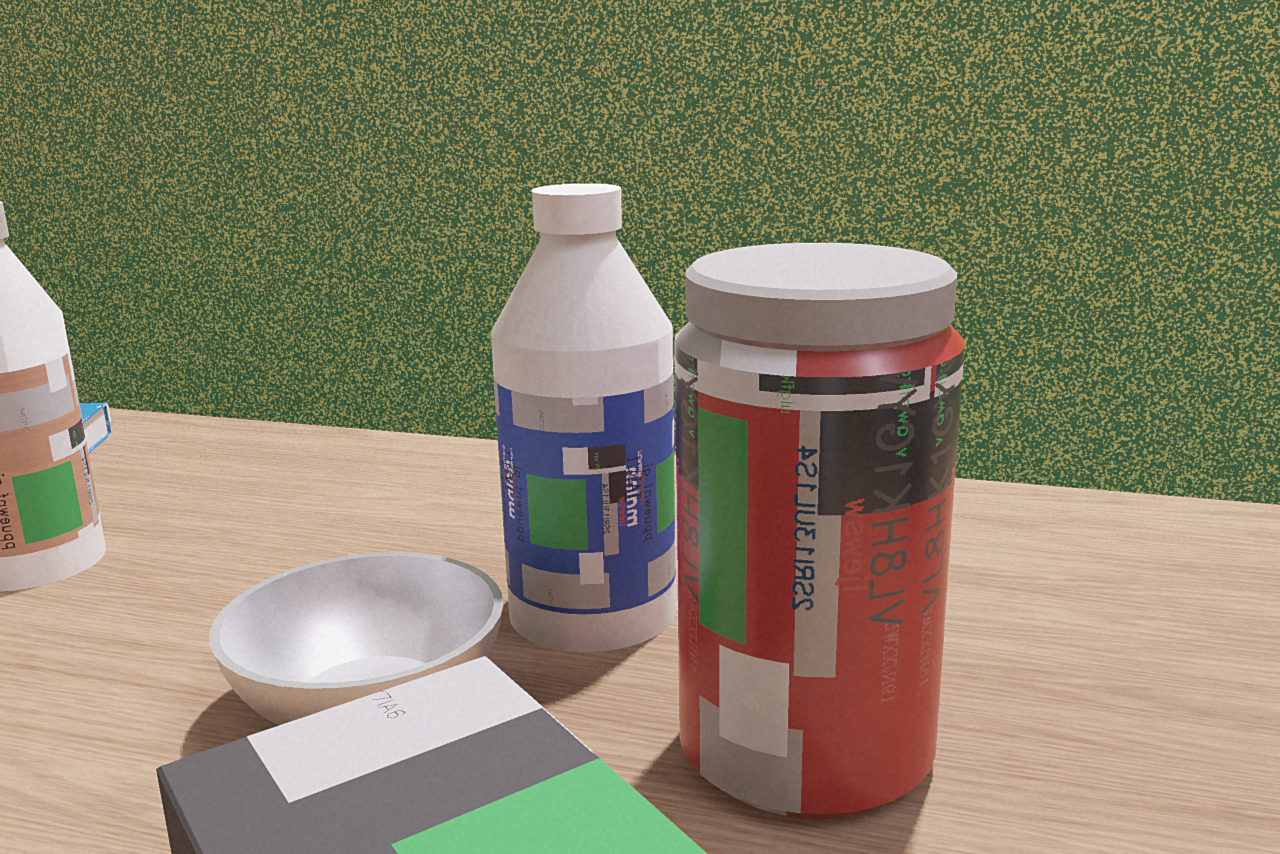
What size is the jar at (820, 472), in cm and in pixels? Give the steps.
Actual size ≈ 15.7 cm
Opposite edges: (820, 243), (820, 817)
Size in pixels = 817 - 243 = 574 px
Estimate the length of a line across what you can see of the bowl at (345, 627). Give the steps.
Actual size ≈ 9.1 cm
Opposite edges: (220, 668), (492, 579)
Size in pixels = √((492 - 220)² + (668 - 579)²) = 286 px
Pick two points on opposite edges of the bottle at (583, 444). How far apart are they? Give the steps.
Actual size ≈ 16.2 cm
Opposite edges: (579, 184), (587, 651)
Size in pixels = √((587 - 579)² + (651 - 184)²) = 467 px
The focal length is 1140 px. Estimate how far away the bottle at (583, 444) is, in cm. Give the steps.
Distance from the camera = focal length × actual size / size in pixels = 1140 × 16.2 / 467 = 39.5 cm
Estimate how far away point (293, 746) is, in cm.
21.7
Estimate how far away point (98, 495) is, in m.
0.563
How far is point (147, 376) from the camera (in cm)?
97.6
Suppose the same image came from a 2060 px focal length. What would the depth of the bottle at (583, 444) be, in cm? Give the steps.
Distance from the camera = focal length × actual size / size in pixels = 2060 × 16.2 / 467 = 71.5 cm
